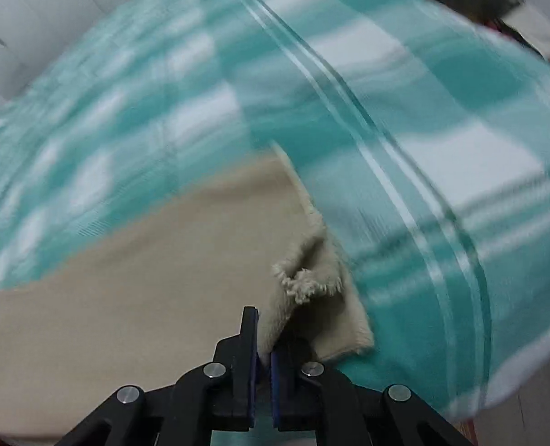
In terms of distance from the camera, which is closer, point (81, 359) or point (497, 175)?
point (497, 175)

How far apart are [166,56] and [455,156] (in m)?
0.413

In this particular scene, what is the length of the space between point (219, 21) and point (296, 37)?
0.602 feet

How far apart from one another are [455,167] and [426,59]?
4.76 inches

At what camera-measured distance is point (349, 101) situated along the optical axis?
200 millimetres

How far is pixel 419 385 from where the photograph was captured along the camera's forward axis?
0.105 metres

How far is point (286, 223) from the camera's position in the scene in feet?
0.518

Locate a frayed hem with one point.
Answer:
(303,280)

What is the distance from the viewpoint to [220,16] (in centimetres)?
35.5

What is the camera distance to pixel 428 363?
10.7 centimetres

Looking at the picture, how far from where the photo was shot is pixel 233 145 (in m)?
0.219

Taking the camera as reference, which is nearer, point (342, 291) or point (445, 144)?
point (342, 291)

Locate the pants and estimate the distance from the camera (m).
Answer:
(143, 284), 0.173 m

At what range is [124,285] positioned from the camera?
0.587 ft

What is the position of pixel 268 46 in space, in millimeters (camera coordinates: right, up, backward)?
(-5, 200, -268)

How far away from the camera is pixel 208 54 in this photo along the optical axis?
0.311m

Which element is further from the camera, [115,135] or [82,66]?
[82,66]

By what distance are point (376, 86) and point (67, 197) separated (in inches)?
14.93

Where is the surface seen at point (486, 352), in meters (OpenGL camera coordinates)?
(0.103, -0.059, -0.094)
